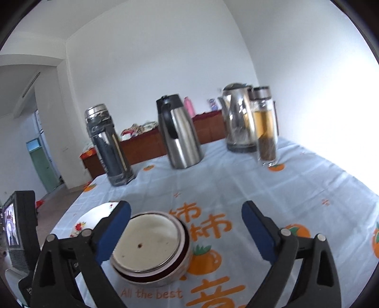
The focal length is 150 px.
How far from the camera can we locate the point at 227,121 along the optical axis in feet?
1.664

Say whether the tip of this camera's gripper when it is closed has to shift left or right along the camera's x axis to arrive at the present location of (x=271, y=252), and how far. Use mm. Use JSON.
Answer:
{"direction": "right", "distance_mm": 46}

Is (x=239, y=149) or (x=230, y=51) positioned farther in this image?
(x=230, y=51)

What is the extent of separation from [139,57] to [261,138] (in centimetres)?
265.5

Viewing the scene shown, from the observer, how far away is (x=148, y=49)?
1944 mm

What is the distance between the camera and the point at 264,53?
5.018ft

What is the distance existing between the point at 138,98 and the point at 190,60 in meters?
1.144

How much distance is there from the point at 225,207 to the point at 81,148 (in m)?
3.376

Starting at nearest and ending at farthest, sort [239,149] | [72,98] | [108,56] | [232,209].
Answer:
[232,209]
[239,149]
[108,56]
[72,98]

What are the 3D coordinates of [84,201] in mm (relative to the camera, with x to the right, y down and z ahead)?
(-425, 167, 487)

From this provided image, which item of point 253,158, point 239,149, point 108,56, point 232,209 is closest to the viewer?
point 232,209

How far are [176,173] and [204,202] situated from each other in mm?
204

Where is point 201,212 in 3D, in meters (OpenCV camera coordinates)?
(0.033, 0.104, 0.287)

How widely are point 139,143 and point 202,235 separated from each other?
217.4 cm

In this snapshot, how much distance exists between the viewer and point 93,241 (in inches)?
2.42

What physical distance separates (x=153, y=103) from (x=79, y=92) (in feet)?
5.612

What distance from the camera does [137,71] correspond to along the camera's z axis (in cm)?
211.0

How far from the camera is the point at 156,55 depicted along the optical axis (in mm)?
2003

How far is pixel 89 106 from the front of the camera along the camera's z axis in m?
2.329

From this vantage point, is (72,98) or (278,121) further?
(72,98)

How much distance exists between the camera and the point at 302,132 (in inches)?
57.86

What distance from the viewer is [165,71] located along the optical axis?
83.71 inches

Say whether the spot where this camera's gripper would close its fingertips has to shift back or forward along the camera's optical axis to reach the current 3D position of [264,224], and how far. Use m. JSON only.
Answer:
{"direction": "back", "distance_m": 0.056}

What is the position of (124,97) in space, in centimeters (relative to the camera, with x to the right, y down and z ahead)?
(-110.9, -118.2, 229.3)

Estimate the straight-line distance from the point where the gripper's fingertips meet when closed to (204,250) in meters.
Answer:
0.130

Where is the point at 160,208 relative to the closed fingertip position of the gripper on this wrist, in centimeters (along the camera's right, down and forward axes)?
(-6.1, 7.6, 20.9)

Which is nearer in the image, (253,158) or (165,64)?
(253,158)
